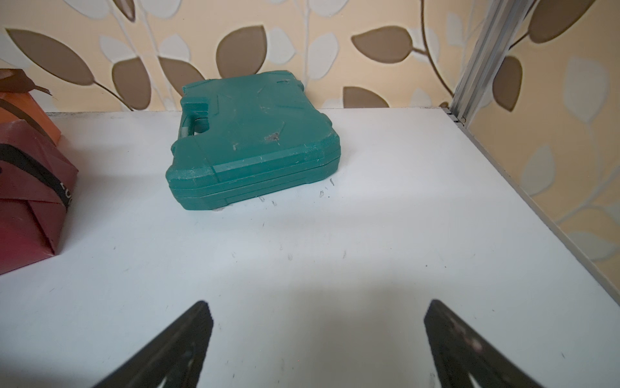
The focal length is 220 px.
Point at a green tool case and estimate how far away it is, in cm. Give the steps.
Location: (255, 137)
Edges: (172, 154), (323, 113)
Apparent span = sqrt((323 - 172)^2 + (154 - 113)^2) = 156 px
Physical span: about 19.0 cm
Distance = focal length * physical span / apparent span = 220 * 19.0 / 156 = 26.8 cm
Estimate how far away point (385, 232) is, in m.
0.233
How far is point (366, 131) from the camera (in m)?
0.386
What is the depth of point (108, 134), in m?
0.383
